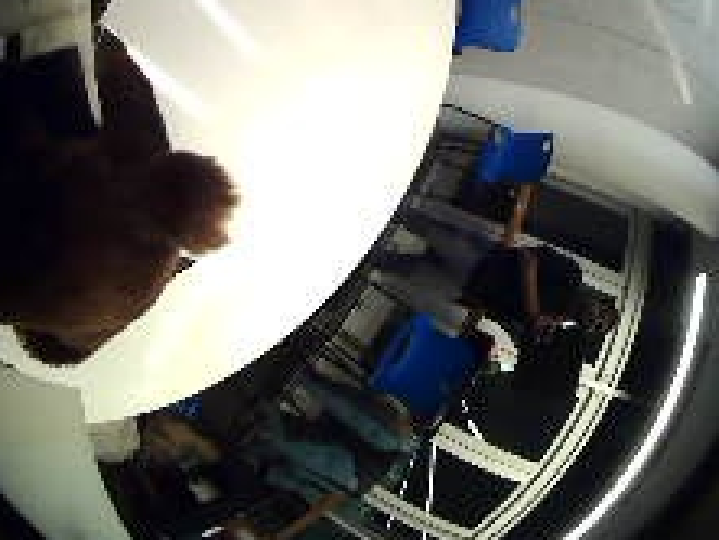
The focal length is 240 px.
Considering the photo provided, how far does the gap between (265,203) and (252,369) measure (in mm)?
1813

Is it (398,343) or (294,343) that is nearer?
(398,343)

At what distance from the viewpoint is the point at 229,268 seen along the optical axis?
0.23 metres

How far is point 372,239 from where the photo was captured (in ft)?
1.51

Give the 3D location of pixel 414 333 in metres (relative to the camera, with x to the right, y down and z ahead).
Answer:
(0.295, 0.347, 1.342)

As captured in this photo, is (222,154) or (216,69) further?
(222,154)

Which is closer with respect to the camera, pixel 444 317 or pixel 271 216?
pixel 271 216

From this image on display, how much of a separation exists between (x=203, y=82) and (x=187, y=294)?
187 millimetres

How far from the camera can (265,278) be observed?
0.28 meters

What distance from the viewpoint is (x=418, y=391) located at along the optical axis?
1.25 meters

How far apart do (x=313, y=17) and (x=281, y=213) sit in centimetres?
20.4

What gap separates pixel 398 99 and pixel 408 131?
77mm

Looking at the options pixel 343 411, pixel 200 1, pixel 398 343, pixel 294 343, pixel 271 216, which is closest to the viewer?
pixel 200 1

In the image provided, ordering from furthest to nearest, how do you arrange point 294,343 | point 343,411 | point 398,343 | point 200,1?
point 294,343 > point 398,343 > point 343,411 > point 200,1

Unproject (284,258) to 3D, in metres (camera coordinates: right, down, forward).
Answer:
(-0.090, -0.011, 0.292)

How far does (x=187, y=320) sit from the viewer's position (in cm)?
21.9

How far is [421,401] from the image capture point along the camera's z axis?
123.5cm

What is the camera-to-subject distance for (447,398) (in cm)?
120.2

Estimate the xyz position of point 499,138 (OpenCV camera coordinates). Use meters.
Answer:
(1.049, -0.885, 1.481)

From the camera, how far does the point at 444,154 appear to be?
276.1cm

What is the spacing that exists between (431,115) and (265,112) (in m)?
0.40

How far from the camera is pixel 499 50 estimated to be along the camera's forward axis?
803mm

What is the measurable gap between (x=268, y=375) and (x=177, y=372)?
6.301ft
